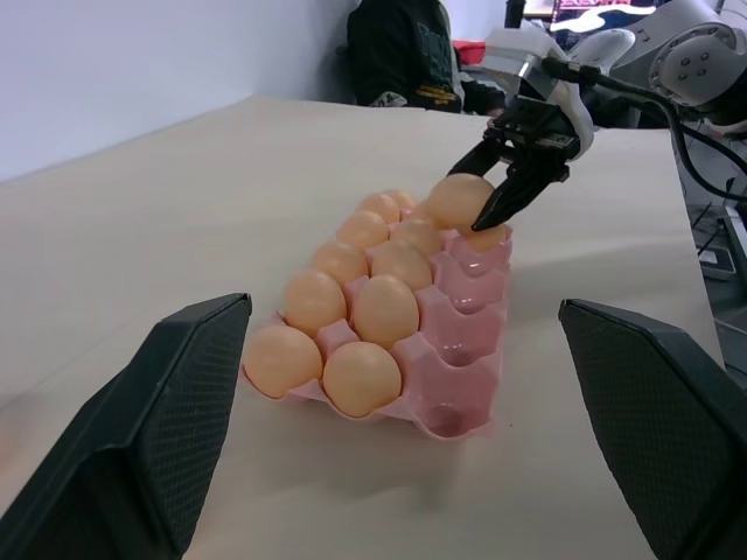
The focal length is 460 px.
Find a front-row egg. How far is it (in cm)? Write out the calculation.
Position in the image: (281, 358)
Edges: (246, 375), (314, 343)
Size in pixels = √((314 - 246)² + (375 - 343)²) = 75 px
Real size ≈ 3.7 cm
Depth = focal length · real size / size in pixels = 460 · 3.7 / 75 = 22.7 cm
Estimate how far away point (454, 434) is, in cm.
21.4
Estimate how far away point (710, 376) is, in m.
0.065
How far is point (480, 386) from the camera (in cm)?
23.0
